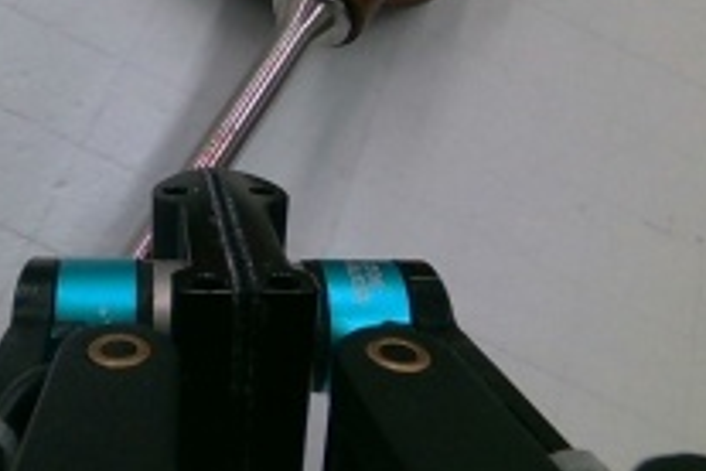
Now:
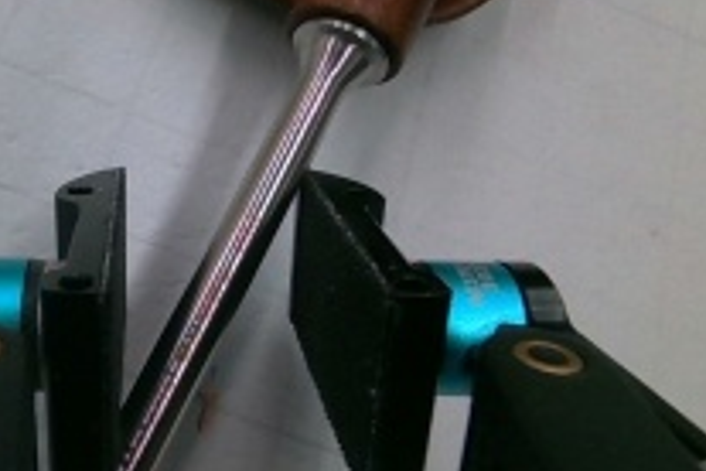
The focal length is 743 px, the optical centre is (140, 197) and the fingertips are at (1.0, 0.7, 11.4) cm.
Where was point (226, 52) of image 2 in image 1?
[217, 24]
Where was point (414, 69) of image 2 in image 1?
[376, 47]
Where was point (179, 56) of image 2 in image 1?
[174, 22]
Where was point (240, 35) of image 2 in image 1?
[230, 11]
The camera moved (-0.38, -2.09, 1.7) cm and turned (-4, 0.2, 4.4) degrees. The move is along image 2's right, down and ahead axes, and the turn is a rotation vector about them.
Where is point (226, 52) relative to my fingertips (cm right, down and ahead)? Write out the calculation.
In image 1: (217, 24)
Lens distortion: small
Corrected for the turn = (217, 24) rotated by (4, -0.2, -4.4) degrees = (200, -37)
Shift in y = -37 − 52 = -89 px
Pixels from centre = -37 − 197 = -234 px
Depth = (focal length × move down − pixels from centre × move ahead) ÷ shift = (743 × (-2.09) − (-234) × 1.7) ÷ (-89) = (-1552.87 − (-397.8)) ÷ (-89) = -1155.07 ÷ (-89) = 13.0 cm
Right of the camera = (x − centre x) × depth ÷ focal length = (226 − 140) × 13.0 ÷ 743 = 1.5 cm
Down from the camera = (y − centre y) × depth ÷ focal length = (52 − 197) × 13.0 ÷ 743 = -2.5 cm
Offset = (right, down, depth) − fingertips = (1.5, -2.5, 13.0) − (1.0, 0.7, 11.4) = (0.5, -3.2, 1.6) cm
Between the fingers? no
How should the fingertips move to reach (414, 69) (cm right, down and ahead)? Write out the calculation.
In image 1: (376, 47)
Lens distortion: small
Corrected for the turn = (376, 47) rotated by (4, -0.2, -4.4) degrees = (363, -26)
Shift in y = -26 − 69 = -95 px
Pixels from centre = -26 − 197 = -223 px
Depth = (focal length × move down − pixels from centre × move ahead) ÷ shift = (743 × (-2.09) − (-223) × 1.7) ÷ (-95) = (-1552.87 − (-379.1)) ÷ (-95) = -1173.77 ÷ (-95) = 12.4 cm
Right of the camera = (x − centre x) × depth ÷ focal length = (414 − 140) × 12.4 ÷ 743 = 4.6 cm
Down from the camera = (y − centre y) × depth ÷ focal length = (69 − 197) × 12.4 ÷ 743 = -2.1 cm
Offset = (right, down, depth) − fingertips = (4.6, -2.1, 12.4) − (1.0, 0.7, 11.4) = (3.6, -2.8, 1.0) cm
Between the fingers? no
